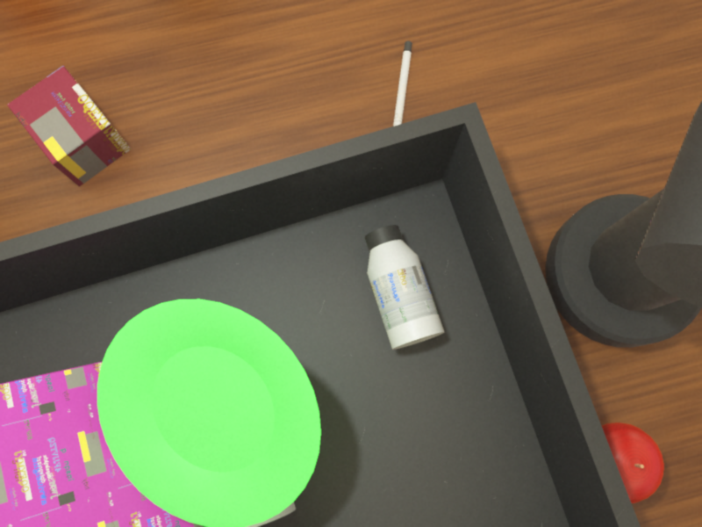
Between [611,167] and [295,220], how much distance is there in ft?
0.94

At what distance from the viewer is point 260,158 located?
596 mm

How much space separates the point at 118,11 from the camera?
628 mm

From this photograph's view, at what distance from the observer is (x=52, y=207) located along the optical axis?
58.5 centimetres

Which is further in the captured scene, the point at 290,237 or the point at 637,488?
the point at 290,237

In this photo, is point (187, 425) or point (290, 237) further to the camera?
point (290, 237)

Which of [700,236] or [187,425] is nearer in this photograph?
[700,236]

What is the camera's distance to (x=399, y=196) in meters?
0.59

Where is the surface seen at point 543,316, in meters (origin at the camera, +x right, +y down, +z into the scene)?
(0.130, 0.036, 0.445)

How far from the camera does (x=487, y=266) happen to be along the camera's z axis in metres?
0.53

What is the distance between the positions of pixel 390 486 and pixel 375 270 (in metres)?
0.17

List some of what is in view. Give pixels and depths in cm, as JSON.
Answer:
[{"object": "box", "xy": [68, 126], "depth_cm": 54.2}, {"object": "bottle", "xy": [401, 289], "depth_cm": 52.2}]

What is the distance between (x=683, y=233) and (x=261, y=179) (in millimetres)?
268

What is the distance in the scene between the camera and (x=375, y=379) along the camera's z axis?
551 millimetres

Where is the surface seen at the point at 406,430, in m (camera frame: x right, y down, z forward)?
(0.046, 0.137, 0.542)

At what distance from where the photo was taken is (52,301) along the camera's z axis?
564mm

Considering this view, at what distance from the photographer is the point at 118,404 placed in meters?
0.46

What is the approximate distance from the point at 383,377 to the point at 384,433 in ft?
0.15
